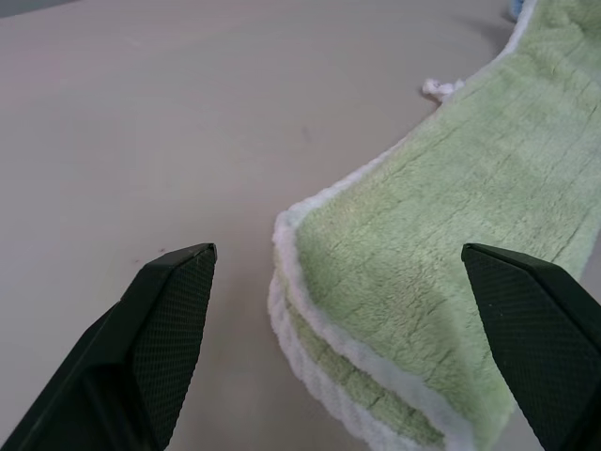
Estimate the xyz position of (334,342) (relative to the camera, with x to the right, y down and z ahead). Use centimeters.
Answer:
(1.1, 3.7, 11.7)

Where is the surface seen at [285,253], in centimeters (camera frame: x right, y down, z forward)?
(-0.5, 0.9, 12.9)

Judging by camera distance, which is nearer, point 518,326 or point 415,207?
point 518,326

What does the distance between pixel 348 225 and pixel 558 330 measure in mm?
87

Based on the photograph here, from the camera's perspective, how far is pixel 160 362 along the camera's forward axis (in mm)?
66

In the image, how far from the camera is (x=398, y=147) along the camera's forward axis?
0.603 ft

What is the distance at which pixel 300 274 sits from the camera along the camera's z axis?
12.7cm

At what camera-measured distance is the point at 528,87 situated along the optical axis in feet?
0.722

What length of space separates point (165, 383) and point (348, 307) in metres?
0.070

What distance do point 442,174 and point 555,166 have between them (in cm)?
6.4

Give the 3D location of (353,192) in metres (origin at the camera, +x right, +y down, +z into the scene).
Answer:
(0.023, -0.015, 0.159)

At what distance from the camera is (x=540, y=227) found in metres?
0.159

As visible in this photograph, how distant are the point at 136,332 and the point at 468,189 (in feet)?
0.497

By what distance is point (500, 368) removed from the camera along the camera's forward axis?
8.4 centimetres

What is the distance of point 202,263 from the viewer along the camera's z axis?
9.2 cm

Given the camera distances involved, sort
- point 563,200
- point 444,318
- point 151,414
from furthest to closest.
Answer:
point 563,200 → point 444,318 → point 151,414

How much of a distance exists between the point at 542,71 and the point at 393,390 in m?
0.225

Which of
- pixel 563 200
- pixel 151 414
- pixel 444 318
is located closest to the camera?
pixel 151 414

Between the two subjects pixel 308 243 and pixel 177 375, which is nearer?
pixel 177 375

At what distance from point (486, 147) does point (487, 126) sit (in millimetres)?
18

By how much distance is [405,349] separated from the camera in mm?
115

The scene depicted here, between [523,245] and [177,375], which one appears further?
[523,245]

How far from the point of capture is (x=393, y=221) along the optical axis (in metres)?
0.148
